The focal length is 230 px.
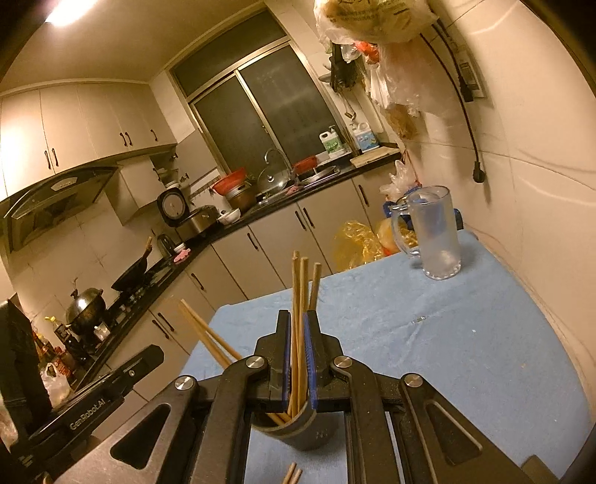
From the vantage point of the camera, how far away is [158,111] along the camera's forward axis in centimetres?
159.0

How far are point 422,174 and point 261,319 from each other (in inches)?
38.08

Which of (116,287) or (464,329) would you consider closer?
(464,329)

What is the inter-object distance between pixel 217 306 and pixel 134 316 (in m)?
0.648

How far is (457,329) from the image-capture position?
0.824 ft

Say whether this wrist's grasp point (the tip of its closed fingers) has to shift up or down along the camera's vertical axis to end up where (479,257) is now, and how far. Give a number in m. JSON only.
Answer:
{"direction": "up", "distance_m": 0.035}

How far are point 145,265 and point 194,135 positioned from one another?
1.271 metres

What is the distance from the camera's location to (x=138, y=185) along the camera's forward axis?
136.5cm

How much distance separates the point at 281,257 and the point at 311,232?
286 millimetres

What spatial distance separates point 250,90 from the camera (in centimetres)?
158.4

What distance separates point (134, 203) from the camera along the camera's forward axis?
1.330 meters

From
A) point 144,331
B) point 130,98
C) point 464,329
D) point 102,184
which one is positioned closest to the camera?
point 464,329

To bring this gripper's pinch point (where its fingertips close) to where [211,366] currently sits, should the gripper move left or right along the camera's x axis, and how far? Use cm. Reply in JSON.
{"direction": "left", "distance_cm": 17.7}

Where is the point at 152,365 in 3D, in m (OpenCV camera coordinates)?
(-0.120, 0.092, 0.152)

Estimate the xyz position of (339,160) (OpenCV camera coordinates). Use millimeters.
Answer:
(371, -775, 1690)

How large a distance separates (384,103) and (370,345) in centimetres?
81.3

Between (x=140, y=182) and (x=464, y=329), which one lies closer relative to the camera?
(x=464, y=329)

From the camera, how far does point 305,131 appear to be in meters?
1.728

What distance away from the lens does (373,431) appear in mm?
46

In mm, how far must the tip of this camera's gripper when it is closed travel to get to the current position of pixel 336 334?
271

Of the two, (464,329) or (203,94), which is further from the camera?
(203,94)

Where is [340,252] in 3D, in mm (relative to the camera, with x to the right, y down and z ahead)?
(169, -15, 803)

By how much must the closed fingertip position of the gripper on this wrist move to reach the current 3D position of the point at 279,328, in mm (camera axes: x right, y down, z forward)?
(-8, -3, -25)

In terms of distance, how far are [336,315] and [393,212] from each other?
21.7cm

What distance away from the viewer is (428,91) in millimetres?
353

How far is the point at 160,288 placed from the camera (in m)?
1.107

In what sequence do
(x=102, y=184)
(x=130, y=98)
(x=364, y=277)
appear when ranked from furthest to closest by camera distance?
(x=130, y=98) → (x=102, y=184) → (x=364, y=277)
